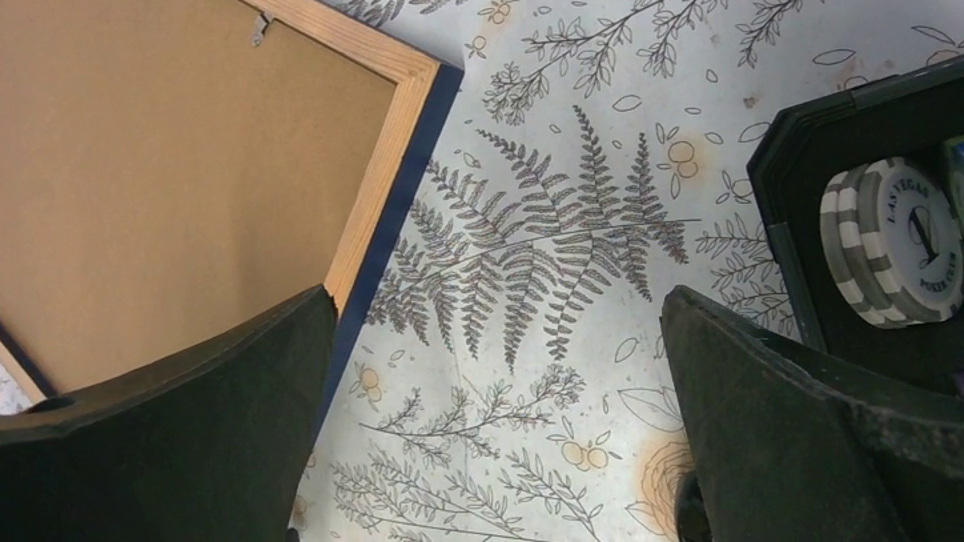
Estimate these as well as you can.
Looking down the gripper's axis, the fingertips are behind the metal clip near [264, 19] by 0.182m.
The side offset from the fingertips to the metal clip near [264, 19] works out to 0.117m to the left.
